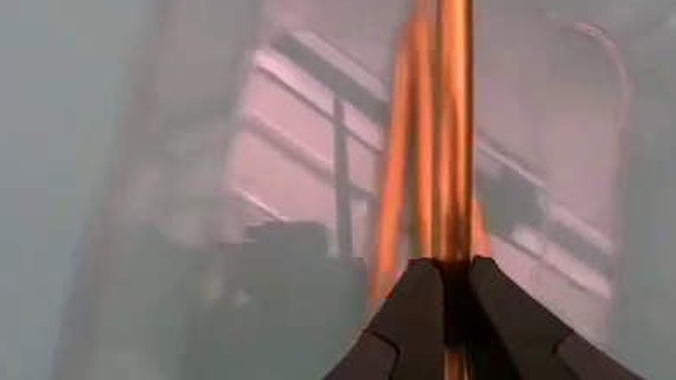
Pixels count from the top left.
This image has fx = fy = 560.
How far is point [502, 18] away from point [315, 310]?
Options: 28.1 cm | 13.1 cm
13.1 cm
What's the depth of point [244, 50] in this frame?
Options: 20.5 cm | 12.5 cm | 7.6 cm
20.5 cm
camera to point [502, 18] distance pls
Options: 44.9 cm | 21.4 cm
21.4 cm
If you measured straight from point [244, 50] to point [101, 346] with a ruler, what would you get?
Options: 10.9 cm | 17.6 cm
10.9 cm
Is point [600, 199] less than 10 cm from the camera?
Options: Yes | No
No
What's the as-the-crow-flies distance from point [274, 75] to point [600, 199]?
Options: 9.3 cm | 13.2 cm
13.2 cm
